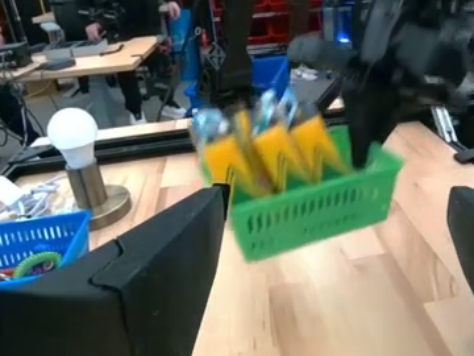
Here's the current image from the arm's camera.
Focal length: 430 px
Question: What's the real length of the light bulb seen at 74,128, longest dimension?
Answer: 76 mm.

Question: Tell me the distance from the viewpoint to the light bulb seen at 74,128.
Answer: 535 mm.

